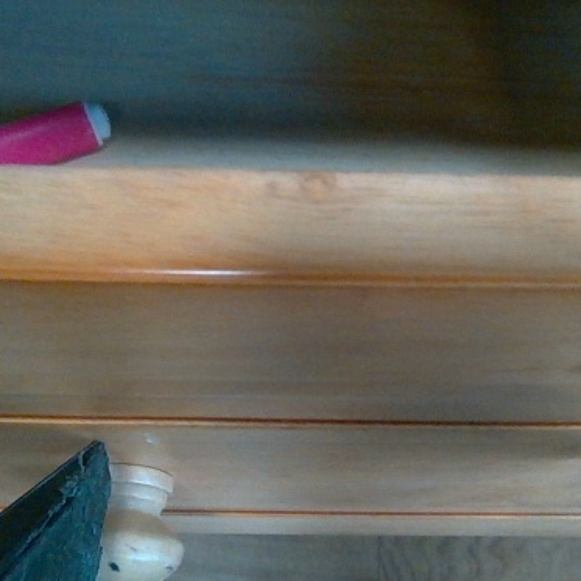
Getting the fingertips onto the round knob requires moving 0.035 m to the left, 0.012 m down and 0.005 m back.
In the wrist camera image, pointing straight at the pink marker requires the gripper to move up.
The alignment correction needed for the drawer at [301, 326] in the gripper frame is 0.008 m to the left and 0.035 m up.
